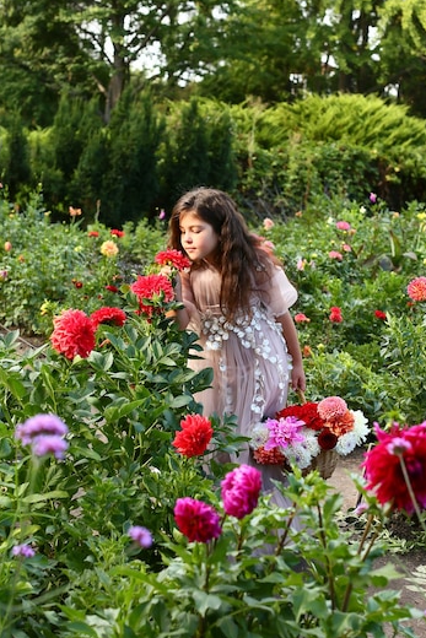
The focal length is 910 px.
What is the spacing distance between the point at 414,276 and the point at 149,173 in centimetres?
405

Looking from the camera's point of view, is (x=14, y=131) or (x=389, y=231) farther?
(x=14, y=131)

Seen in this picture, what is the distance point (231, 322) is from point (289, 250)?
292cm

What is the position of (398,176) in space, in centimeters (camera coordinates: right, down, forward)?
(261, -201, 1282)

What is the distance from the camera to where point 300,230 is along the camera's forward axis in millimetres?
7335

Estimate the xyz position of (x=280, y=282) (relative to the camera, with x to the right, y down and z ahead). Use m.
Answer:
(0.24, -0.13, 3.27)

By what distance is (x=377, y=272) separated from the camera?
5.97 m

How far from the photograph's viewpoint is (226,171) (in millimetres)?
10248

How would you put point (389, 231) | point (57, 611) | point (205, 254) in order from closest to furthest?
point (57, 611) → point (205, 254) → point (389, 231)

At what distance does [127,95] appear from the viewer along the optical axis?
380 inches

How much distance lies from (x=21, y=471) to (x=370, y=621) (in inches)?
36.0

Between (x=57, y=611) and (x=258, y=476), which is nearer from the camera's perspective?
(x=258, y=476)

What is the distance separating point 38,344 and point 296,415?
2.76 meters

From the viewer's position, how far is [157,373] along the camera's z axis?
2.37 meters

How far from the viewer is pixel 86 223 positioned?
8895 millimetres

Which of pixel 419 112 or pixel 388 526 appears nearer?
pixel 388 526

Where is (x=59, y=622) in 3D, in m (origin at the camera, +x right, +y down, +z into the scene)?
(-0.30, 0.59, 1.74)

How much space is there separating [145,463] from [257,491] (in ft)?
3.11

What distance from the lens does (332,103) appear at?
47.4 feet

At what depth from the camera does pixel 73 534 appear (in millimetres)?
1981

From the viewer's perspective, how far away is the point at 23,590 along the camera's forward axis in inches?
67.2

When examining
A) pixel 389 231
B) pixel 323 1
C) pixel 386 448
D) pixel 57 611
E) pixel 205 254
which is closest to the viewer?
pixel 386 448

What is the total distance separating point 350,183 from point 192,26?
6.05 meters
